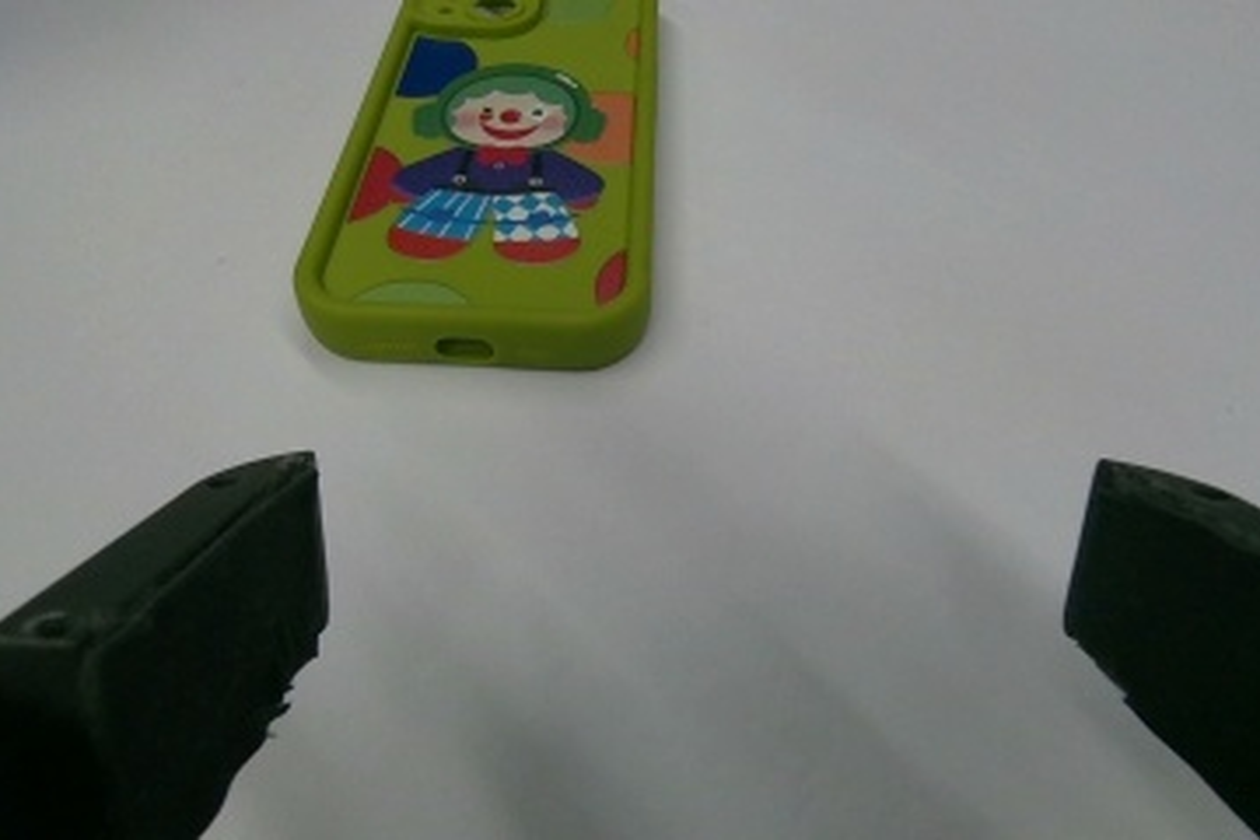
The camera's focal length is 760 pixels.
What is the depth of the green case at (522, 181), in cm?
17.6
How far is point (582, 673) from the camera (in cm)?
12.5
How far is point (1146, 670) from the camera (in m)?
0.078
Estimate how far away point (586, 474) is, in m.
0.147
